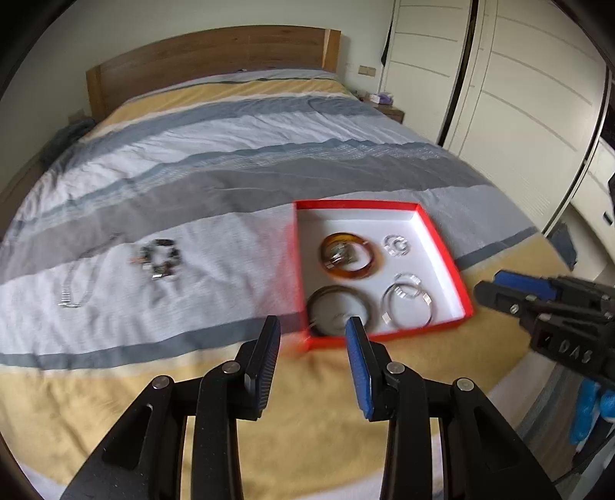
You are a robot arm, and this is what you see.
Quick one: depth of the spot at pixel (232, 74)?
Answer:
It's about 39.8 inches away.
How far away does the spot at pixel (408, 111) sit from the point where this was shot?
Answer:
The spot at pixel (408, 111) sits about 57.5 inches away.
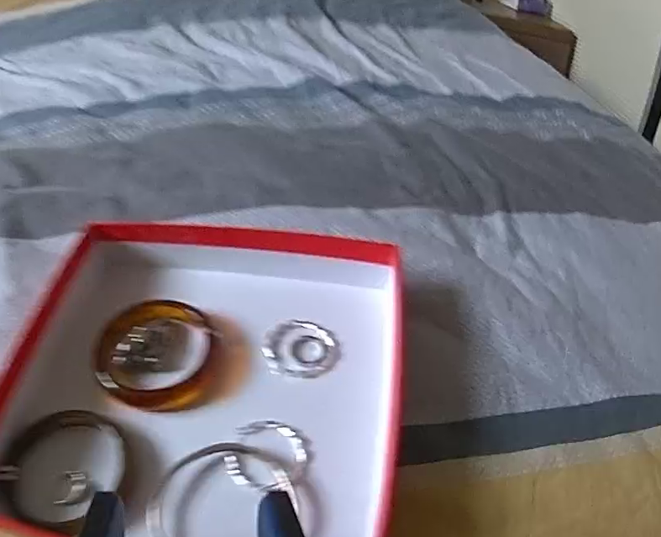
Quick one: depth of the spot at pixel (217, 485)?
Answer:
It's about 9.1 inches away.
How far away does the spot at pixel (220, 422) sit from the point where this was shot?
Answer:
The spot at pixel (220, 422) sits about 10.2 inches away.
